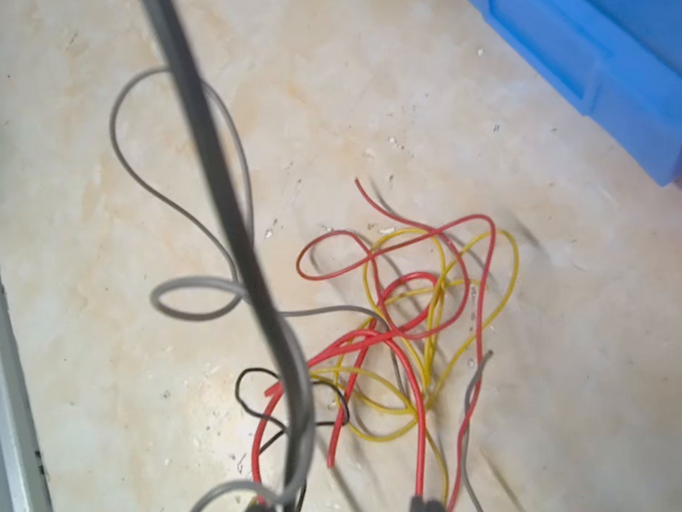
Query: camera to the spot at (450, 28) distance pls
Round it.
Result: 27 cm
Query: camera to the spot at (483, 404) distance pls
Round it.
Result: 21 cm
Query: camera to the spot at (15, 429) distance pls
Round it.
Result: 28 cm
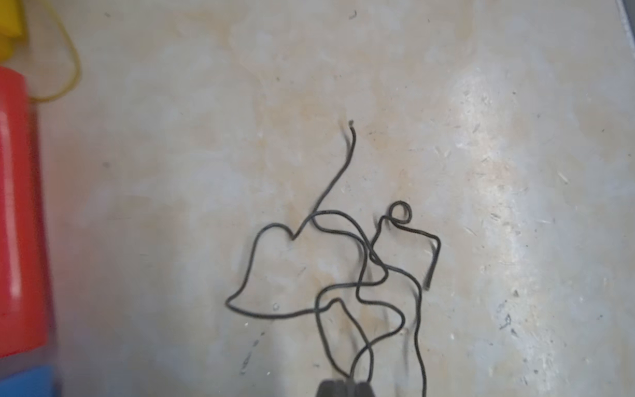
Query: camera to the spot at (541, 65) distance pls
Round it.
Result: 17 cm
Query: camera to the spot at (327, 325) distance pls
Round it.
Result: 17 cm
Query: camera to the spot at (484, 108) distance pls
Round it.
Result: 17 cm
